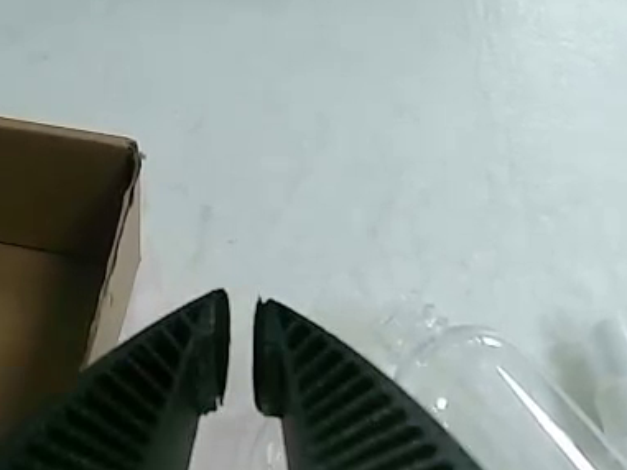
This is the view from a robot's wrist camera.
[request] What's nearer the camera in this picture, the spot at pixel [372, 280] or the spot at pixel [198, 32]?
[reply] spot at pixel [372, 280]
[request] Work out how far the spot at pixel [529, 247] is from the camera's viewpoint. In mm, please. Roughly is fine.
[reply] 285
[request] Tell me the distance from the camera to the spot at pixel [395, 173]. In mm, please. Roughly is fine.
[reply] 302
